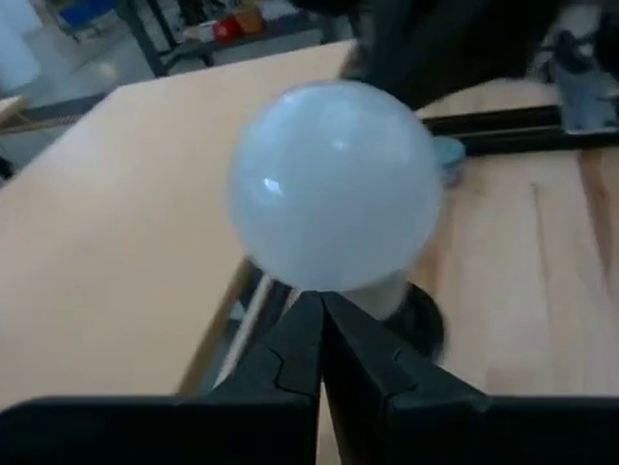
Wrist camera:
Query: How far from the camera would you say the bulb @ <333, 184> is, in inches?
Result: 4.2 in
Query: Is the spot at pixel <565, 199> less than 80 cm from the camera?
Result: yes
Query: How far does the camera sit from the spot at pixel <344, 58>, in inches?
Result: 34.5 in
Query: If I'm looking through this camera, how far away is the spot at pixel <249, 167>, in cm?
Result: 11.3 cm
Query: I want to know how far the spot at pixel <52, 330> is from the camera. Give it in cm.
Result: 50.8 cm
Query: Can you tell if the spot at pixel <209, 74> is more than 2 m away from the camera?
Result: no
